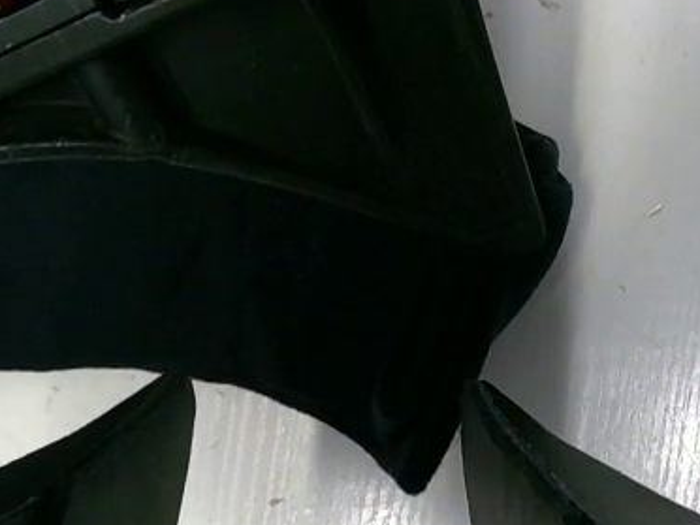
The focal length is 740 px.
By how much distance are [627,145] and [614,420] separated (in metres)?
0.068

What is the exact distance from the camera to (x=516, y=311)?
0.185 m

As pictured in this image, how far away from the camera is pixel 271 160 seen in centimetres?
13.2

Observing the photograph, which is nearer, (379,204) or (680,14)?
(379,204)

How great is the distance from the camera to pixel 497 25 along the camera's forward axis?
0.190 meters

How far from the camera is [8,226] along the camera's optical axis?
22.1 centimetres

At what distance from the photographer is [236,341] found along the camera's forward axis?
0.669ft

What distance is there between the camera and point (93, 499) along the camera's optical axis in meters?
0.092

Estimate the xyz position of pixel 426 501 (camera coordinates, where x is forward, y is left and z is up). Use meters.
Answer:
(0.191, -0.020, -0.063)

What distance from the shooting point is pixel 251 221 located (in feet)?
0.665

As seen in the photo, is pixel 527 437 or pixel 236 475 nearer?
pixel 527 437

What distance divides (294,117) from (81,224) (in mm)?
112

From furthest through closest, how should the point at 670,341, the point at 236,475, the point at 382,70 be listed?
1. the point at 236,475
2. the point at 670,341
3. the point at 382,70

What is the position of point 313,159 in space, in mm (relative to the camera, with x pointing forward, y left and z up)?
(132, 6, 18)

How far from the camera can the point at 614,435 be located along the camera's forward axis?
17.9 cm

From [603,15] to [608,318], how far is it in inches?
2.93

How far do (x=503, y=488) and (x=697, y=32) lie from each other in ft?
0.422

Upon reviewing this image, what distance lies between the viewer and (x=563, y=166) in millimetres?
185

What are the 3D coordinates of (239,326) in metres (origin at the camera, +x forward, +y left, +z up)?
(0.204, 0.030, -0.018)

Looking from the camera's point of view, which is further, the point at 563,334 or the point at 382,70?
the point at 563,334

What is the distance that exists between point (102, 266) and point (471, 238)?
11.8 centimetres

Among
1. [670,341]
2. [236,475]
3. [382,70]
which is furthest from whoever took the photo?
[236,475]

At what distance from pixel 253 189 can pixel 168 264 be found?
33 mm
